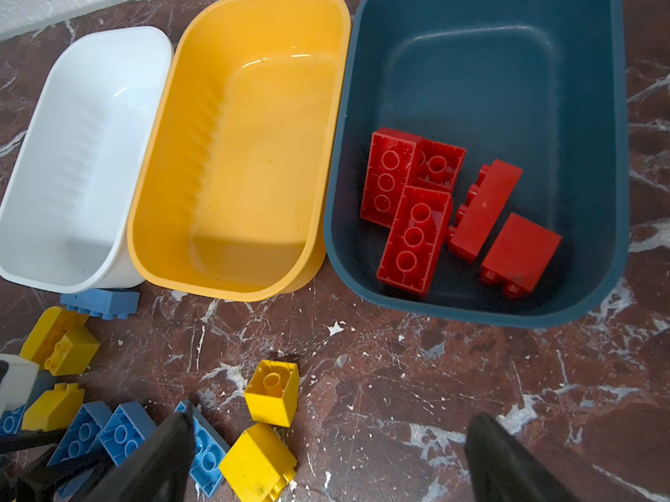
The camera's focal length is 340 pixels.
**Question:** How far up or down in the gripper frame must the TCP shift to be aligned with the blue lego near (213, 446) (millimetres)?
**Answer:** Down by 176 mm.

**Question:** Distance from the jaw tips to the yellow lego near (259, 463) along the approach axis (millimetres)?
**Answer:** 81 mm.

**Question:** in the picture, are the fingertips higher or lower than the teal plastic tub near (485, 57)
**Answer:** Lower.

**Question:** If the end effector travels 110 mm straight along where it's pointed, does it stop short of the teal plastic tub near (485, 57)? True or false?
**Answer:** True.

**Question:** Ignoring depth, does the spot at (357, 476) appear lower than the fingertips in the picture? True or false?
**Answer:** True.

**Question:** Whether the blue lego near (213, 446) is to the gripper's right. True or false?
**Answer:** False.

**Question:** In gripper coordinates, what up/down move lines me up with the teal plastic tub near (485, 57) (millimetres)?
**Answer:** Up by 85 mm.

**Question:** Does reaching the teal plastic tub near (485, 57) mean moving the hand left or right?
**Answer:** Right.

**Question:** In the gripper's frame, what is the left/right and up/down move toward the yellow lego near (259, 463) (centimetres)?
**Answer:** Left by 4.3 cm and down by 14.9 cm.

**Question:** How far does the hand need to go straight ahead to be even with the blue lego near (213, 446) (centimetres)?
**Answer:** 11.0 cm.

